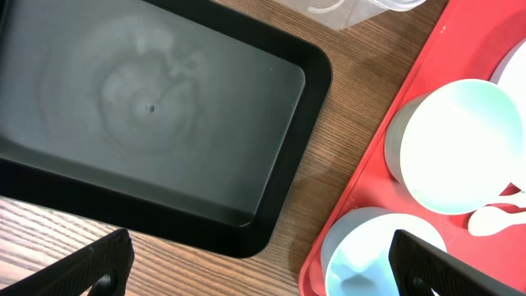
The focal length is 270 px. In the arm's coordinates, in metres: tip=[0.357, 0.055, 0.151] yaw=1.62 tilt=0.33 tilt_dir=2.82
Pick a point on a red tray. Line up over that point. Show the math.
Red tray: pixel (479, 30)
Going straight down, the gripper lands at: (241, 159)
Gap right in the image ≈ 0.237 m
Gap up in the image ≈ 0.129 m
Image right, in the arm's axes = (cos(yaw), sin(yaw)) = (cos(1.62), sin(1.62)) = (-0.049, 0.999)
Image up, in the arm's axes = (-sin(yaw), cos(yaw)) = (-0.999, -0.049)
Move = gap right × image right + gap up × image up = 0.237 × (-0.049, 0.999) + 0.129 × (-0.999, -0.049) = (-0.140, 0.230) m
Target = tip + move = (0.357, 0.055) + (-0.140, 0.230) = (0.217, 0.285) m
Distance to move = √((-0.140)² + 0.230²) = 0.269 m
Already lined up (within 0.02 m)? 0.269 ≥ 0.02, so no
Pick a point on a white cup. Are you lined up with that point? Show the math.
White cup: pixel (454, 147)
Going straight down, the gripper lands at: (241, 159)
Gap right in the image ≈ 0.220 m
Gap up in the image ≈ 0.011 m
Image right, in the arm's axes = (cos(yaw), sin(yaw)) = (cos(1.62), sin(1.62)) = (-0.049, 0.999)
Image up, in the arm's axes = (-sin(yaw), cos(yaw)) = (-0.999, -0.049)
Move = gap right × image right + gap up × image up = 0.220 × (-0.049, 0.999) + 0.011 × (-0.999, -0.049) = (-0.022, 0.219) m
Target = tip + move = (0.357, 0.055) + (-0.022, 0.219) = (0.335, 0.274) m
Distance to move = √((-0.022)² + 0.219²) = 0.220 m
Lined up (within 0.02 m)? 0.220 ≥ 0.02, so no
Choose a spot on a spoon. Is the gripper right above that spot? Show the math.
Spoon: pixel (490, 220)
Going straight down, the gripper lands at: (241, 159)
Gap right in the image ≈ 0.276 m
Gap up in the image ≈ -0.072 m
Image right, in the arm's axes = (cos(yaw), sin(yaw)) = (cos(1.62), sin(1.62)) = (-0.049, 0.999)
Image up, in the arm's axes = (-sin(yaw), cos(yaw)) = (-0.999, -0.049)
Move = gap right × image right + gap up × image up = 0.276 × (-0.049, 0.999) + (-0.072) × (-0.999, -0.049) = (0.058, 0.279) m
Target = tip + move = (0.357, 0.055) + (0.058, 0.279) = (0.415, 0.334) m
Distance to move = √(0.058² + 0.279²) = 0.285 m
Lined up (within 0.02 m)? 0.285 ≥ 0.02, so no
